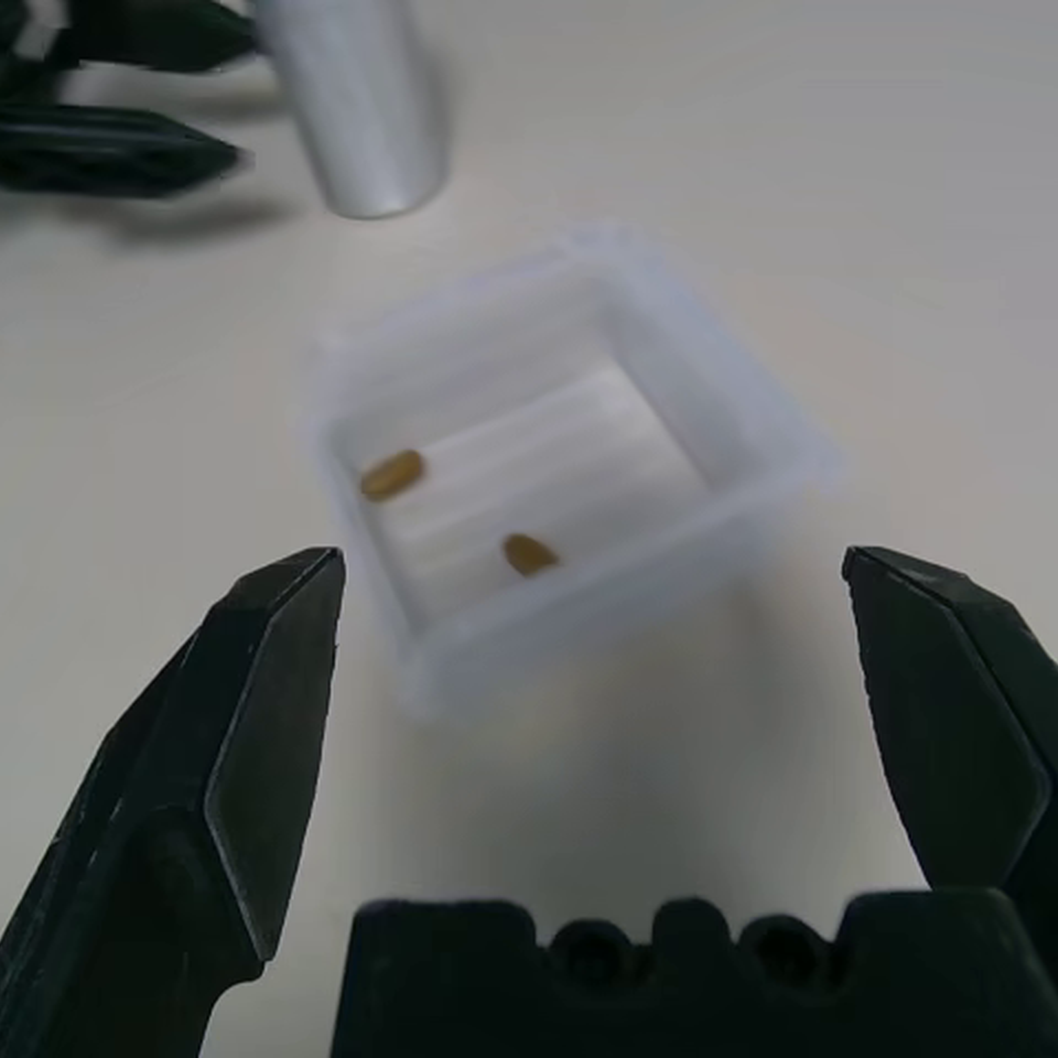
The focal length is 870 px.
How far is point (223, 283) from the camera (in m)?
0.327
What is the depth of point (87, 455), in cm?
28.0
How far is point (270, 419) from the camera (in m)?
0.276
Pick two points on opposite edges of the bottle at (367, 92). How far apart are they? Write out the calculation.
Real size ≈ 5.3 cm
Edge pixels: (294, 118), (429, 72)
Size in pixels = √((429 - 294)² + (118 - 72)²) = 143 px
